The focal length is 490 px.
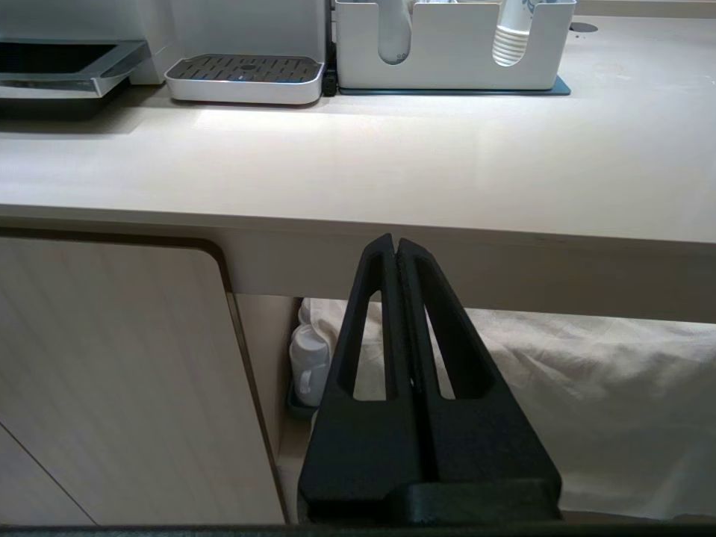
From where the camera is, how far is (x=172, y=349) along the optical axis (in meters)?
0.55

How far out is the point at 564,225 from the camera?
418mm

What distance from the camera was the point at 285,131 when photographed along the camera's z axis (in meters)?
0.54

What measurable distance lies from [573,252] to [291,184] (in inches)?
10.12

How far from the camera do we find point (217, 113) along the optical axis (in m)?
0.58

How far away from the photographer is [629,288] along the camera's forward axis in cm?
44.1

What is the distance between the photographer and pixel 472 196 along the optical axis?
0.45 metres

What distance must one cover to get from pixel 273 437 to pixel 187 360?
0.765 ft

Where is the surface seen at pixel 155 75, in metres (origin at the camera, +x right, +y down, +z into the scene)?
(-0.259, -0.246, 0.623)

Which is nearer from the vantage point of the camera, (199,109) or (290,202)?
(290,202)

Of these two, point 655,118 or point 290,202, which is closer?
point 290,202

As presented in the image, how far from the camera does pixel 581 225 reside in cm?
41.9

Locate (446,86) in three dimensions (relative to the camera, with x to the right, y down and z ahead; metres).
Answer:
(0.111, -0.230, 0.623)

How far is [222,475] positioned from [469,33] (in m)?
0.72

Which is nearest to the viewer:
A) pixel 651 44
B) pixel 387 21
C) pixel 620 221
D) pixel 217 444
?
pixel 620 221

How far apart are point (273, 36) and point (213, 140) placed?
0.20 metres

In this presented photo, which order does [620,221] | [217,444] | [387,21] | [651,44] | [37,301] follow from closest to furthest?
[620,221] < [37,301] < [387,21] < [217,444] < [651,44]

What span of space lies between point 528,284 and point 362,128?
0.820ft

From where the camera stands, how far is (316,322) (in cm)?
74.2

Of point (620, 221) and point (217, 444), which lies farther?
point (217, 444)

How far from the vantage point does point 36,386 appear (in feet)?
2.10

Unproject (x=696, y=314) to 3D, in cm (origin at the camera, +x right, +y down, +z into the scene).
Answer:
(31.5, 4.3, 45.8)

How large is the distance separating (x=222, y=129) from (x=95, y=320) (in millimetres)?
251
